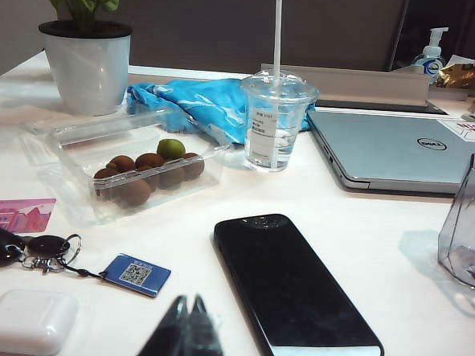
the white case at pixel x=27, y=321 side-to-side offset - left 11.7 cm
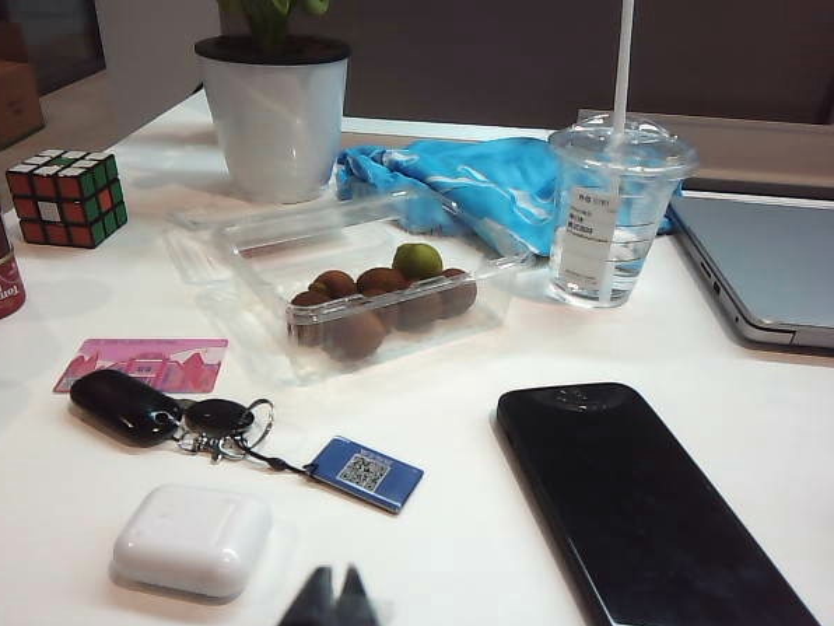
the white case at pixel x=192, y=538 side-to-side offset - left 7.0 cm
